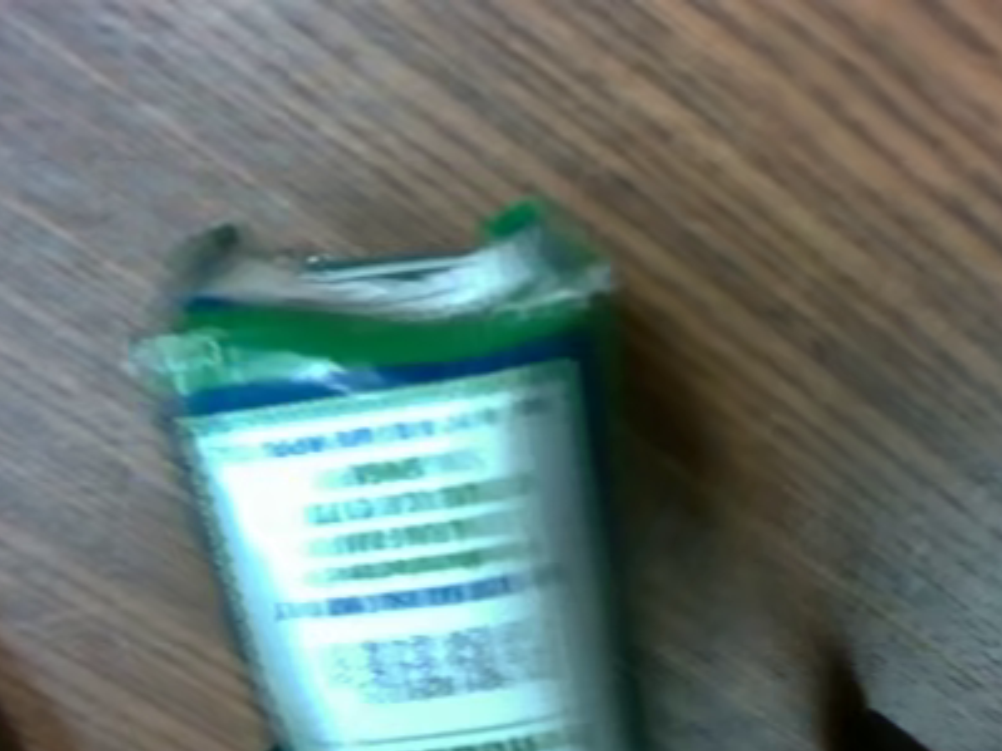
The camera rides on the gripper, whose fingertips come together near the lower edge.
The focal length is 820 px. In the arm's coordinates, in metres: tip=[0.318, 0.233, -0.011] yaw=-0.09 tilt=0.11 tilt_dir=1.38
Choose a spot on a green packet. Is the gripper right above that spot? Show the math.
Green packet: at (385, 388)
Where the gripper would land: (601, 748)
Error right in the image: about -0.015 m
Error up in the image: about 0.049 m
Image right, in the arm's axes = (cos(yaw), sin(yaw)) = (cos(-0.09), sin(-0.09)) = (0.996, -0.090)
Image up, in the arm's axes = (-sin(yaw), cos(yaw)) = (0.090, 0.996)
Move = error right * image right + error up * image up = -0.015 * (0.996, -0.090) + 0.049 * (0.090, 0.996) = (-0.011, 0.050) m
Goal = tip + move = (0.318, 0.233) + (-0.011, 0.050) = (0.307, 0.283) m
Distance to move = sqrt((-0.011)^2 + 0.050^2) = 0.051 m
Lined up (within 0.02 m)? 0.051 >= 0.02, so no
